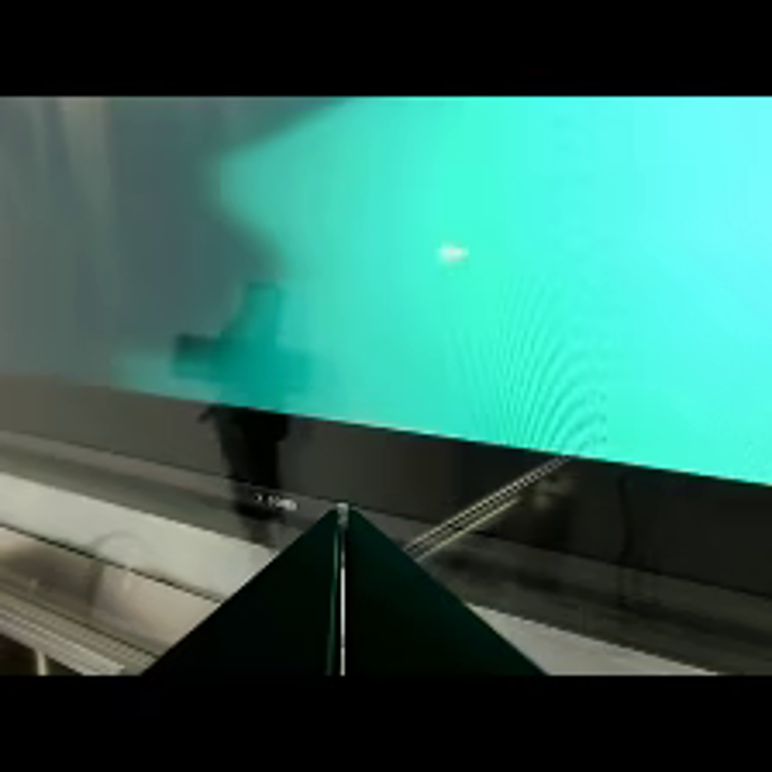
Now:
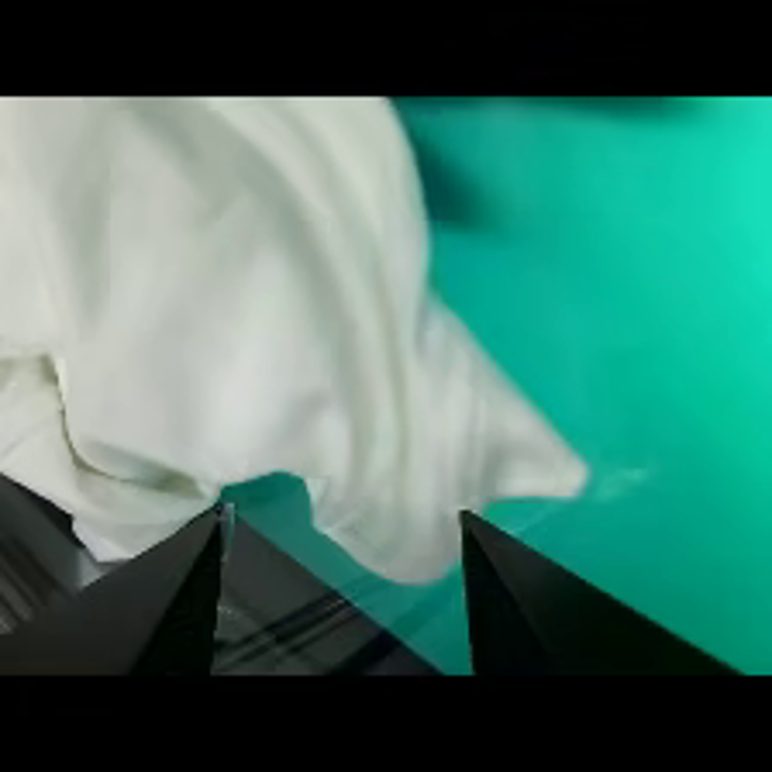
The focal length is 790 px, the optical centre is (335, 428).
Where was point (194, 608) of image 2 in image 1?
on the gripper
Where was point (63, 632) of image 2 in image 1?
on the gripper
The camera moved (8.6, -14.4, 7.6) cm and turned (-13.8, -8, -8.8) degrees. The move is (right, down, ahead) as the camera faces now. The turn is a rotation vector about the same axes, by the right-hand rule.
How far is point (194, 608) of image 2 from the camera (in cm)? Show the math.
In image 1: it moves with the camera, so can't triangulate
Estimated depth ≈ 17.3 cm
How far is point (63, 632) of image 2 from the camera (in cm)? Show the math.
In image 1: it moves with the camera, so can't triangulate
Estimated depth ≈ 13.6 cm
